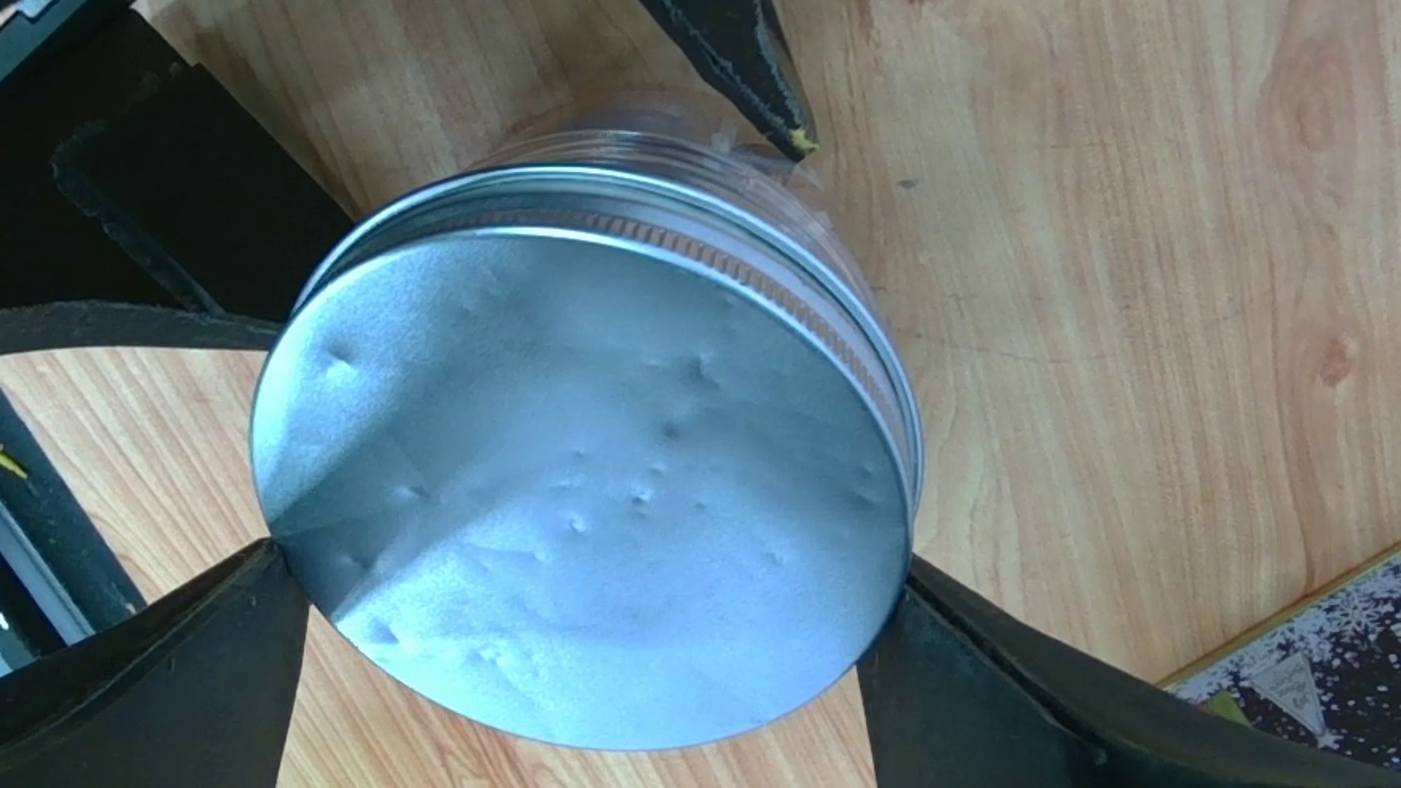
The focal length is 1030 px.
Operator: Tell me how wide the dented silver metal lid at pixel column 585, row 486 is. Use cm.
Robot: 8.2
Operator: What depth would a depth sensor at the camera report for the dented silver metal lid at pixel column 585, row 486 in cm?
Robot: 12.1
